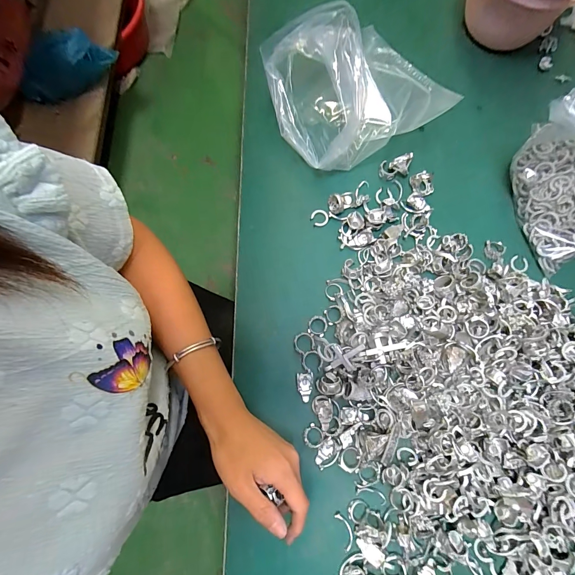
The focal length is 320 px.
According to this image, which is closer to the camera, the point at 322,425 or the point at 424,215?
the point at 322,425

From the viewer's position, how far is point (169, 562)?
922 millimetres

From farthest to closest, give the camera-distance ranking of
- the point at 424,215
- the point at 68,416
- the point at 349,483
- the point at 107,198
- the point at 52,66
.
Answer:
the point at 52,66 > the point at 424,215 > the point at 349,483 > the point at 107,198 > the point at 68,416

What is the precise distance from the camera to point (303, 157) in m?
0.42

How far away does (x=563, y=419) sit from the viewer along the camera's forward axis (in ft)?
1.07

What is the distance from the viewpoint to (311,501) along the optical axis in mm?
328

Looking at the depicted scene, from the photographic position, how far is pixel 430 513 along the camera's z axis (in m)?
0.31

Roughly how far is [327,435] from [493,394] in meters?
0.18

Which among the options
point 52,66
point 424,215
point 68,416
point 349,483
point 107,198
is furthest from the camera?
point 52,66

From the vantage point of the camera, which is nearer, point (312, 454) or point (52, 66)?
point (312, 454)

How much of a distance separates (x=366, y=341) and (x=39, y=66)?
122.6 centimetres

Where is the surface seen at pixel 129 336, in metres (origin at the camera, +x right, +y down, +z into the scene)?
(-0.112, 0.036, 0.234)

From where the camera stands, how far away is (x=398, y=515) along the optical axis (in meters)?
0.32

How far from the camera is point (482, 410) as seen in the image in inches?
12.63

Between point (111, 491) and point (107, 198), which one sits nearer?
point (111, 491)

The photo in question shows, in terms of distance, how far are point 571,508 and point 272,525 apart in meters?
0.30

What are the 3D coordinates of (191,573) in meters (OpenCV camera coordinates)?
(-0.280, 0.843, 0.921)

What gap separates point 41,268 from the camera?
0.19m

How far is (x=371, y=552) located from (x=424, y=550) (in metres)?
0.06

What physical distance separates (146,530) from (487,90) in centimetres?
128.7

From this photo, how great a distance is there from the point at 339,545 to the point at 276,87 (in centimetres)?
51.9

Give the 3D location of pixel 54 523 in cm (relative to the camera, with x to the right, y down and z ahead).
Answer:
(-13.0, 13.2, 17.9)

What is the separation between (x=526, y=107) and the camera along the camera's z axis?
0.44 metres
